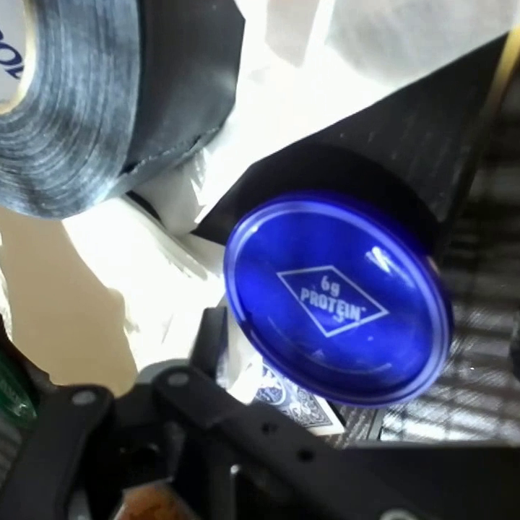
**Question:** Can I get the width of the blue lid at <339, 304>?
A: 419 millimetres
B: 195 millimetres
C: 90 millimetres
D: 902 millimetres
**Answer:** C

